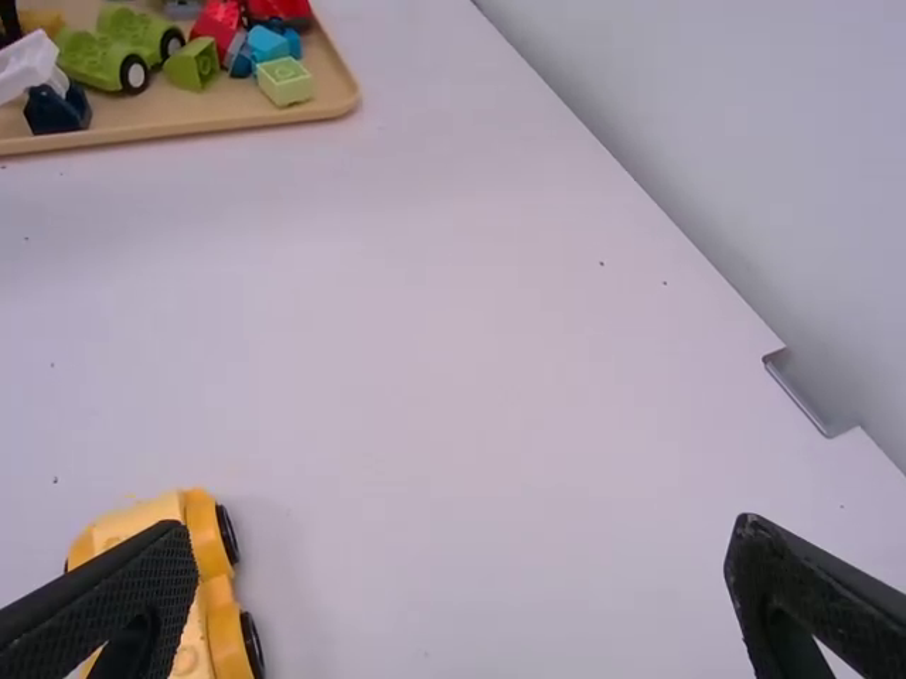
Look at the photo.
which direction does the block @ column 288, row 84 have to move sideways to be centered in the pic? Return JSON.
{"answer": "right"}
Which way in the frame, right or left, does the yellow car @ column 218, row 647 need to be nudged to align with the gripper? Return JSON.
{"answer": "right"}
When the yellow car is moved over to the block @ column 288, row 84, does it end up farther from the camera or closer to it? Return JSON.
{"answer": "farther"}
